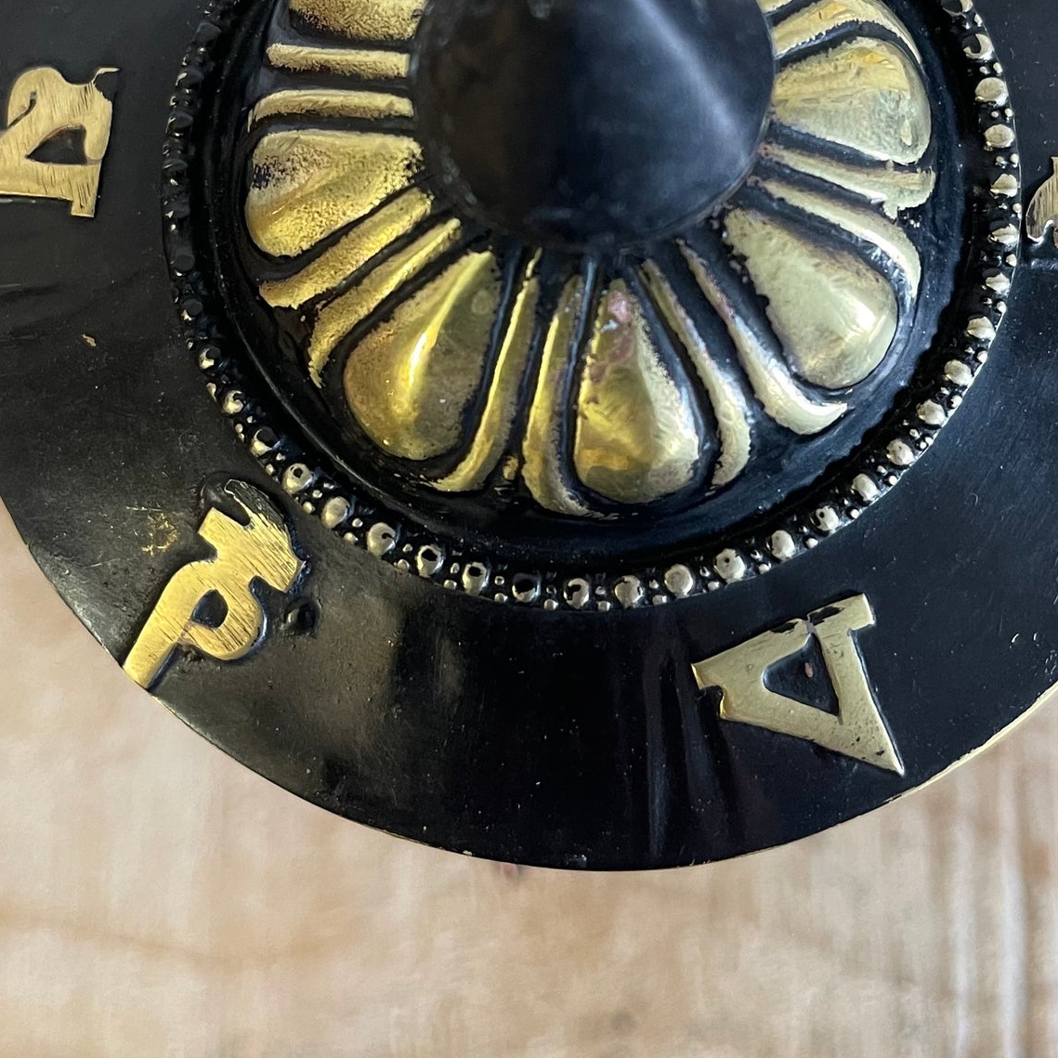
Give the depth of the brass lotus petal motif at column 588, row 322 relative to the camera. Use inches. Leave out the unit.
5.2
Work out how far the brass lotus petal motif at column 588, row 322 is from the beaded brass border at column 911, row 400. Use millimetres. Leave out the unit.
22
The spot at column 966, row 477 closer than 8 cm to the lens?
no
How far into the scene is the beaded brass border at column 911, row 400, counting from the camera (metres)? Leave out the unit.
0.141
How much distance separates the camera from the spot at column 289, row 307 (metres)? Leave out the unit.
0.139
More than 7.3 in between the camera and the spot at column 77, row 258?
no
